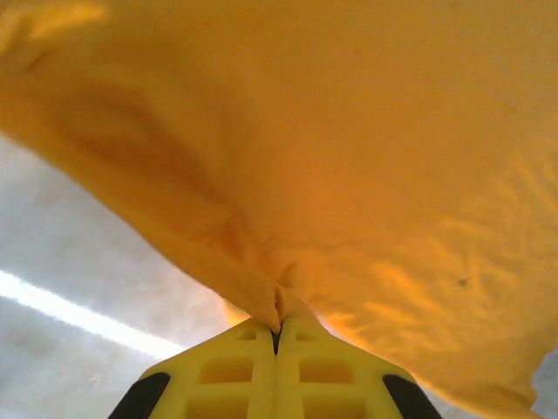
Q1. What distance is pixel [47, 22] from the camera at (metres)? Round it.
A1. 0.15 metres.

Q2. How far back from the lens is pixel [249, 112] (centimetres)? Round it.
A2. 20 centimetres.

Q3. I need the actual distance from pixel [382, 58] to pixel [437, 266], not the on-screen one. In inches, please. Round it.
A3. 7 inches.

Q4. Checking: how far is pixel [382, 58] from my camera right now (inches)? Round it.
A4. 9 inches.

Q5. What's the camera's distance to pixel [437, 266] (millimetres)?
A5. 303 millimetres.

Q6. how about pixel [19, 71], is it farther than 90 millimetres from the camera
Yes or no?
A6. Yes.

